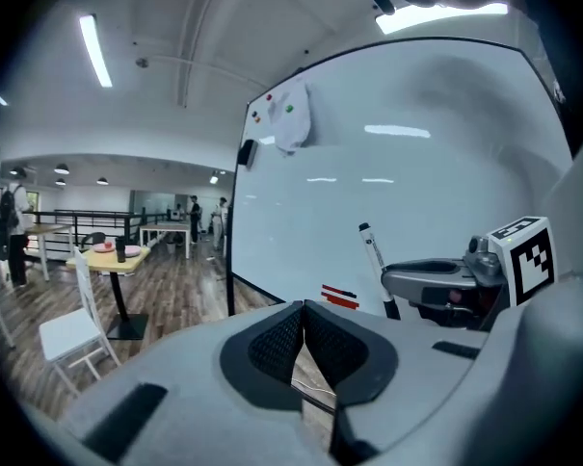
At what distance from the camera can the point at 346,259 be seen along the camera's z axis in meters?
0.335

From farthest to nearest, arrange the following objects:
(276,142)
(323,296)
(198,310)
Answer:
1. (198,310)
2. (276,142)
3. (323,296)

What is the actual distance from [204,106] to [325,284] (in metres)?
3.654

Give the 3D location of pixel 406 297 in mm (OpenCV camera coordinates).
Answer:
(122, 70, 124)

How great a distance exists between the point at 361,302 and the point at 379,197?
0.813ft

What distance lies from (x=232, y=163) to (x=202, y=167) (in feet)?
2.059

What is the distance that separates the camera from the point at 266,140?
509 mm

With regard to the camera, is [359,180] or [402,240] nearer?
[402,240]

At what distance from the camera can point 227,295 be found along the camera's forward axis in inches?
27.95

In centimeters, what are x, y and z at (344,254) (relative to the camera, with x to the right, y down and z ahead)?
(12.8, 5.3, 33.8)

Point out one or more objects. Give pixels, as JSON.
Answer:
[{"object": "marker", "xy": [374, 261]}]

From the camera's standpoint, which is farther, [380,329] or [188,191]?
[188,191]

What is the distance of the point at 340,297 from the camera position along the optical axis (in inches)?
13.47

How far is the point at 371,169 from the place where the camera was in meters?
0.289

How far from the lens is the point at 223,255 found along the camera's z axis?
11.507 feet

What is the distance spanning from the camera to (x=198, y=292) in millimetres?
1794

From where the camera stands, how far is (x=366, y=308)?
0.300 m

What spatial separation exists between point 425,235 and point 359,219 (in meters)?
0.144
